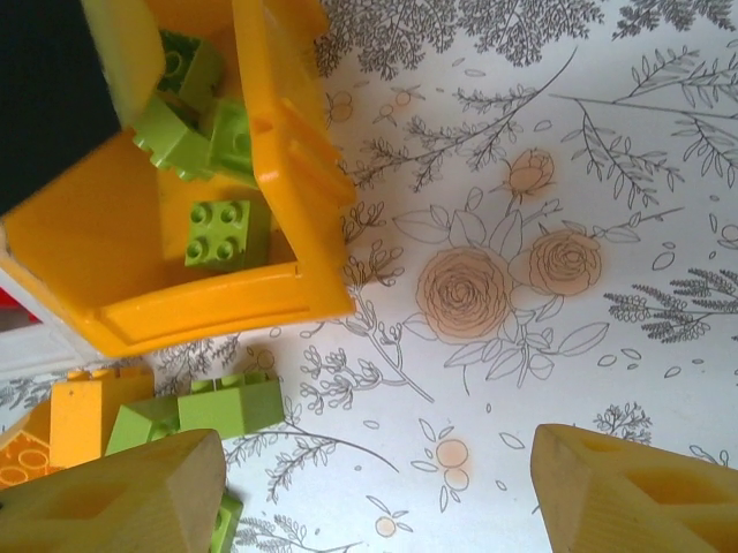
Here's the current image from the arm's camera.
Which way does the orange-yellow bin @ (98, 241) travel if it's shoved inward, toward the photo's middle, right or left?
right
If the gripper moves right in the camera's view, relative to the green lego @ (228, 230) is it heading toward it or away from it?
away from it
